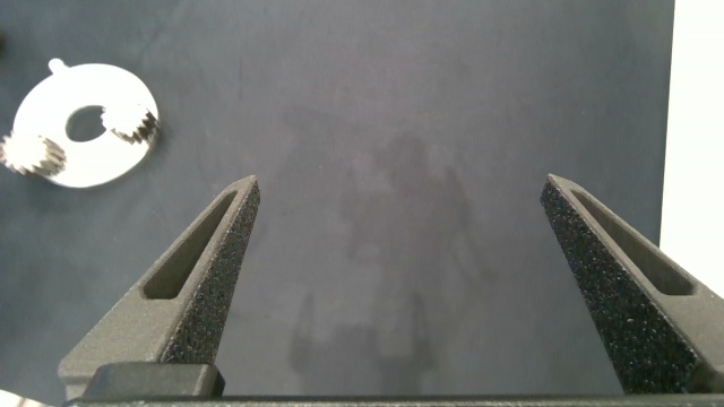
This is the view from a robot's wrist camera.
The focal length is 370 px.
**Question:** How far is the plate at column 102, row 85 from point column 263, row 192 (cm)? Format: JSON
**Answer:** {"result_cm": 22.0}

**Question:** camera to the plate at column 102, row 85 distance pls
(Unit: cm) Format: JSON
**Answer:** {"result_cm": 40.3}

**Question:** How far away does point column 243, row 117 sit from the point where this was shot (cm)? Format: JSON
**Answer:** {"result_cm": 40.9}

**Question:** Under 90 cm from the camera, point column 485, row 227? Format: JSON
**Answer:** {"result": true}

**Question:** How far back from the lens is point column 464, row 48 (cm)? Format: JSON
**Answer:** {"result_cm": 45.2}

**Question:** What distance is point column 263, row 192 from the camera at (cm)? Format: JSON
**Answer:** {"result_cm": 38.6}

